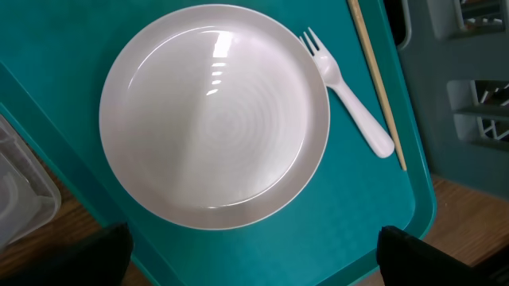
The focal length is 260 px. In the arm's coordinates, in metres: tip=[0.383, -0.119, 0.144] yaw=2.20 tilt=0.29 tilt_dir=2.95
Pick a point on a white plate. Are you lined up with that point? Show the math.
White plate: at (215, 110)
Spot straight below the gripper: (219, 141)
Offset right in the image ≈ -0.003 m
Offset up in the image ≈ 0.027 m
Image right, in the arm's axes = (cos(yaw), sin(yaw)) = (cos(2.20), sin(2.20)) = (-0.589, 0.808)
Image up, in the arm's axes = (-sin(yaw), cos(yaw)) = (-0.808, -0.589)
Move = offset right × image right + offset up × image up = -0.003 × (-0.589, 0.808) + 0.027 × (-0.808, -0.589) = (-0.020, -0.018) m
Target = tip + move = (0.383, -0.119) + (-0.020, -0.018) = (0.363, -0.137) m
Distance to move = √((-0.020)² + (-0.018)²) = 0.027 m
Lined up (within 0.02 m)? 0.027 ≥ 0.02, so no
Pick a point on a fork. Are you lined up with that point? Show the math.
Fork: at (380, 143)
Spot straight below the gripper: (219, 141)
Offset right in the image ≈ 0.163 m
Offset up in the image ≈ -0.009 m
Image right, in the arm's axes = (cos(yaw), sin(yaw)) = (cos(2.20), sin(2.20)) = (-0.589, 0.808)
Image up, in the arm's axes = (-sin(yaw), cos(yaw)) = (-0.808, -0.589)
Move = offset right × image right + offset up × image up = 0.163 × (-0.589, 0.808) + (-0.009) × (-0.808, -0.589) = (-0.089, 0.137) m
Target = tip + move = (0.383, -0.119) + (-0.089, 0.137) = (0.294, 0.018) m
Distance to move = √((-0.089)² + 0.137²) = 0.163 m
Lined up (within 0.02 m)? 0.163 ≥ 0.02, so no
